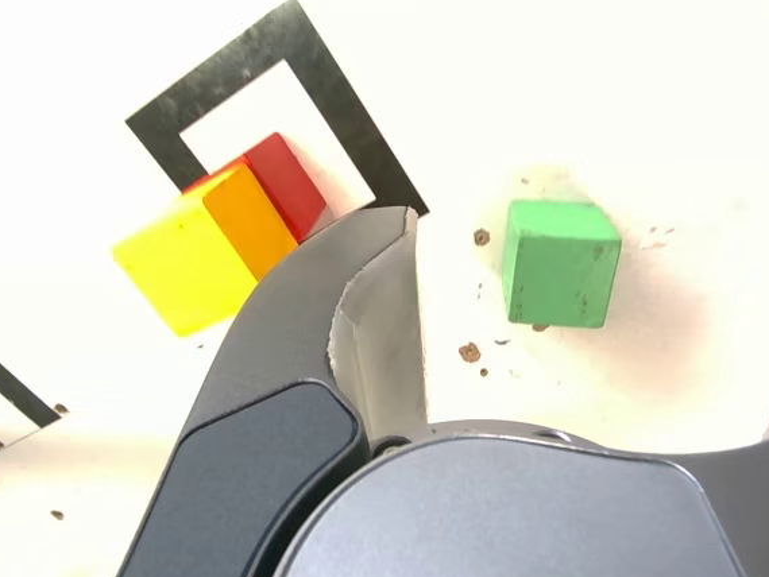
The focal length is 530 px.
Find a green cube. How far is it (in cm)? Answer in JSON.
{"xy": [560, 255], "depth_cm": 20.3}
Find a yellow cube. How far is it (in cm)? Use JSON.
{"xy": [197, 262], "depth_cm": 17.1}
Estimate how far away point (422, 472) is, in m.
0.06
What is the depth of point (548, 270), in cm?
20.6
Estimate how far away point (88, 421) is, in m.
0.32
